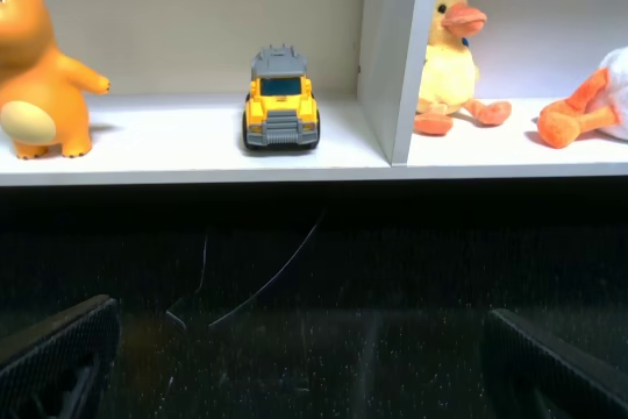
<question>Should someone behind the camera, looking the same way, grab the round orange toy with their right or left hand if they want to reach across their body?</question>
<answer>right</answer>
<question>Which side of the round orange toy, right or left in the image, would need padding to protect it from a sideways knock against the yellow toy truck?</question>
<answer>right</answer>
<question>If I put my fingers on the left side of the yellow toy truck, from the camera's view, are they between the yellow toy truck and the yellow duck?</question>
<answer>no</answer>
